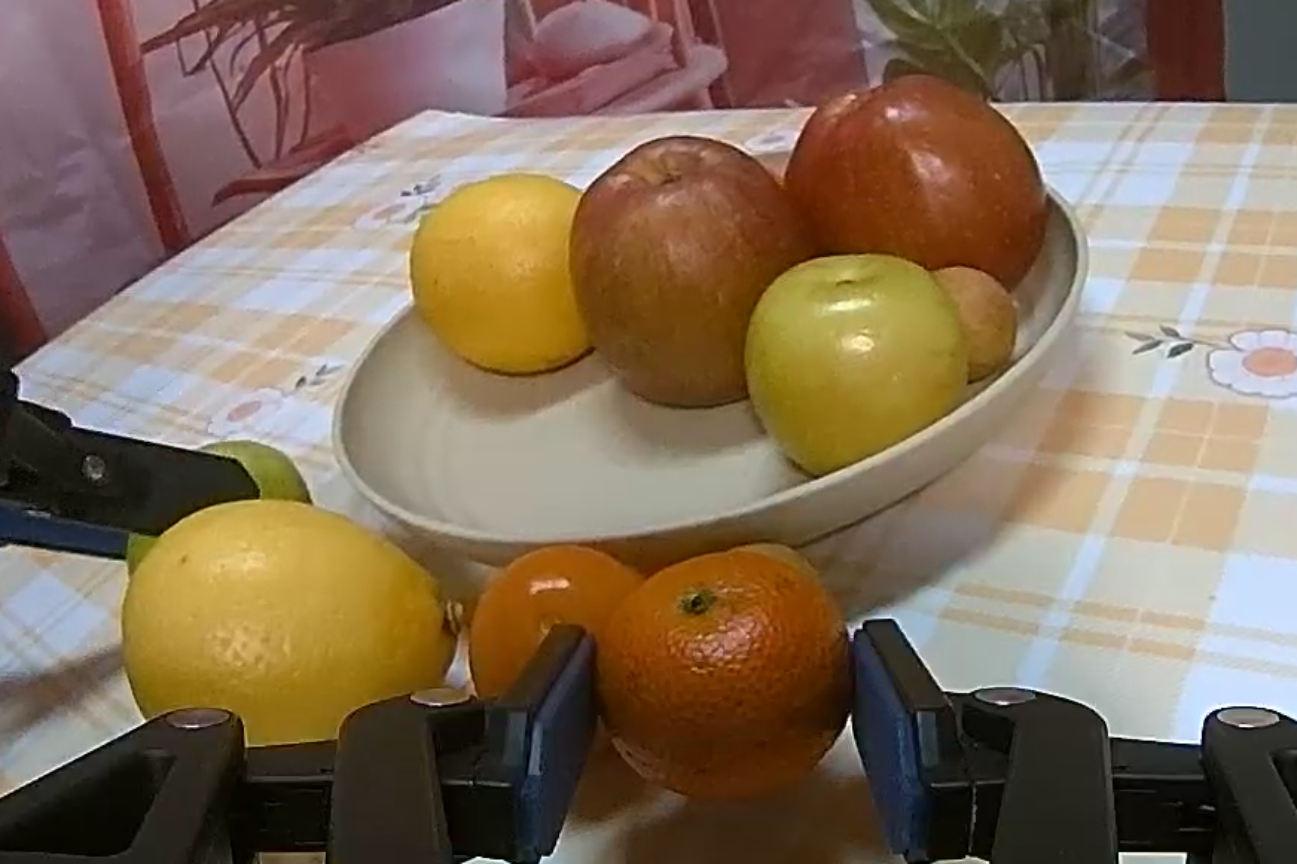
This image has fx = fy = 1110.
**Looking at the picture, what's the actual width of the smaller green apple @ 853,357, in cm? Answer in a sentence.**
The breadth of the smaller green apple @ 853,357 is about 4.5 centimetres.

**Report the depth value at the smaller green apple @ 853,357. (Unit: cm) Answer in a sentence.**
Along the camera's viewing axis, the smaller green apple @ 853,357 is 21.4 centimetres out.

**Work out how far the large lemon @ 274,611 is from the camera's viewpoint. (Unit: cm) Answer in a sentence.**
From the lens, the large lemon @ 274,611 is about 17.8 centimetres away.

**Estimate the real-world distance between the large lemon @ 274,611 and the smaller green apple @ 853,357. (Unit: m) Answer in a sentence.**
The large lemon @ 274,611 and the smaller green apple @ 853,357 are 0.117 metres apart.

